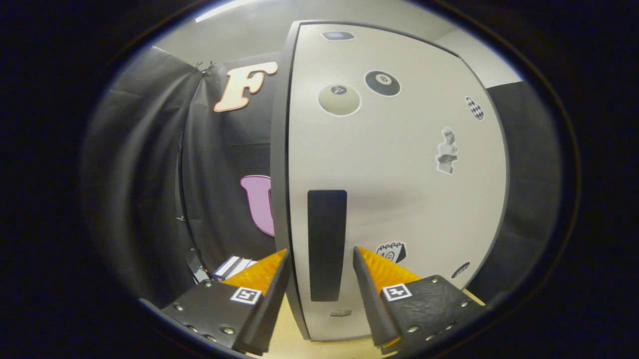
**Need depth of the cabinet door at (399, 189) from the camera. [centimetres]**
14.3 centimetres.

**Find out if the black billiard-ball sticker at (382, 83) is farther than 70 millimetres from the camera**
Yes.

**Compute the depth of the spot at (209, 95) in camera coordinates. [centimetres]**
52.2 centimetres.

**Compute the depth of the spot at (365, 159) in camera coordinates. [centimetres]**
14.1 centimetres.

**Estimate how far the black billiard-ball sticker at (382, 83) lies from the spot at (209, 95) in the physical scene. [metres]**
0.810 metres.

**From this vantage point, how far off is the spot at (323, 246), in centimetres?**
14.2 centimetres.

